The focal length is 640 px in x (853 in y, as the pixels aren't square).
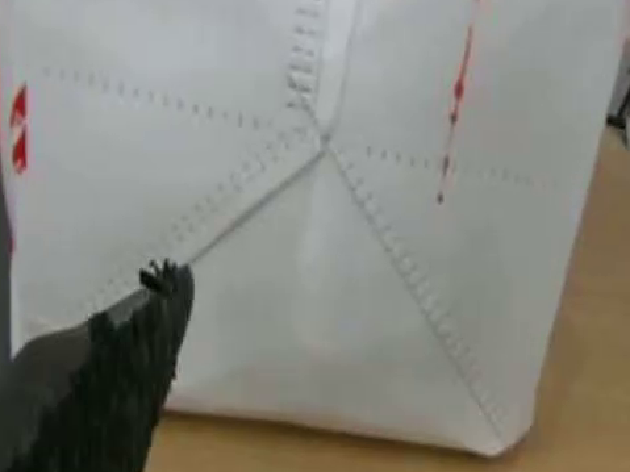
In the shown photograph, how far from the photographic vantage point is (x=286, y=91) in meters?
0.215

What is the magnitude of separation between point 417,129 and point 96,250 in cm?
11.7

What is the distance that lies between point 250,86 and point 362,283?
0.063m

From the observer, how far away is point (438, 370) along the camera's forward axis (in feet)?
0.782

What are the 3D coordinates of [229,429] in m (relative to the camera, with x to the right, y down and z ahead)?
(-0.033, 0.057, 0.255)

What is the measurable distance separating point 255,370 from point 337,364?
30 mm

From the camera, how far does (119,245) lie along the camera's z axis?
0.235 metres

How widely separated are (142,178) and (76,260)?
35 mm

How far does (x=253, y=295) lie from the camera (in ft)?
0.767

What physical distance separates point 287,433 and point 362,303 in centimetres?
5.6

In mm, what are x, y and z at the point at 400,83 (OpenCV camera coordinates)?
(28, -37, 211)

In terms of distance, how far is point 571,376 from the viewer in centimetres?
31.7

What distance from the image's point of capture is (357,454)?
0.828 ft

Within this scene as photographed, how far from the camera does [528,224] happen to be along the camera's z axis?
227 millimetres

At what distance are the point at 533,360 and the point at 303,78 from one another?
121 millimetres

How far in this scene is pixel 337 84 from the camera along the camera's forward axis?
0.213 metres

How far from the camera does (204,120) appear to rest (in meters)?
0.220

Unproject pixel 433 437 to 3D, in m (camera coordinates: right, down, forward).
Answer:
(0.047, 0.060, 0.248)
